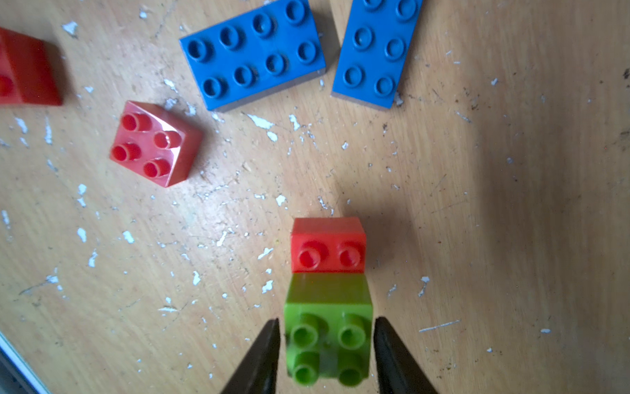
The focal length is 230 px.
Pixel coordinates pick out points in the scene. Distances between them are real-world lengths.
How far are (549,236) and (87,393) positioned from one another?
1.204 ft

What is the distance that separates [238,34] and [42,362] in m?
0.27

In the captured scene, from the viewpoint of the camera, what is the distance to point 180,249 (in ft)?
0.52

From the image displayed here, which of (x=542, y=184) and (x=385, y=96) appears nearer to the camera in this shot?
(x=385, y=96)

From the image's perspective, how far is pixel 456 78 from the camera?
133mm

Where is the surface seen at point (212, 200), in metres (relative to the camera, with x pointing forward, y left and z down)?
(0.151, 0.066, 0.002)

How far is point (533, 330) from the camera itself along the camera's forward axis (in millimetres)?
178

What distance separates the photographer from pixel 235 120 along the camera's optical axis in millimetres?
139

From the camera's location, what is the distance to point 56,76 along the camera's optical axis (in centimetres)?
13.3

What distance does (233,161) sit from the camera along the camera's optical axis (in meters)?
0.14

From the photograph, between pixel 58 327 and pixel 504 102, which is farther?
pixel 58 327

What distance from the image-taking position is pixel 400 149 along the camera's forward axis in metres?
0.14

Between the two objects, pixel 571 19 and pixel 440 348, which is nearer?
pixel 571 19

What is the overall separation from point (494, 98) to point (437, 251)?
95 mm

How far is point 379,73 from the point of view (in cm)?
11.4

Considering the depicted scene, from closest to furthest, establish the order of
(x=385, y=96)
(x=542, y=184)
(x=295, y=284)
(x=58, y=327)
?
(x=295, y=284) → (x=385, y=96) → (x=542, y=184) → (x=58, y=327)

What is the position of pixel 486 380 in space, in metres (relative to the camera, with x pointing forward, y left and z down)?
(0.190, -0.143, 0.142)

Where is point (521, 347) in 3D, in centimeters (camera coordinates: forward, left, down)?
(18.2, -16.5, 11.3)

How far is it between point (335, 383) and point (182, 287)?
0.14 meters

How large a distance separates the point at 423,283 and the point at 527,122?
116 millimetres

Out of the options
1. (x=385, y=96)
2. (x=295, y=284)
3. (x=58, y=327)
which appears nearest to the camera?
(x=295, y=284)

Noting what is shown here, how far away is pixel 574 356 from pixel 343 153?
24.7 cm

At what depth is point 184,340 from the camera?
0.18 m
